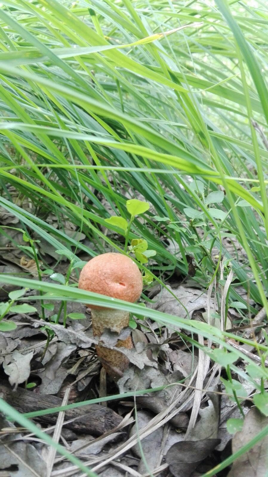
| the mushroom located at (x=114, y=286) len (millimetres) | 88 |
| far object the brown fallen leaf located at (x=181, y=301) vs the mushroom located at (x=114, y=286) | brown fallen leaf |
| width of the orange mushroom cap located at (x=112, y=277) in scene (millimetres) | 42 |
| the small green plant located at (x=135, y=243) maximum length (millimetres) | 66 |
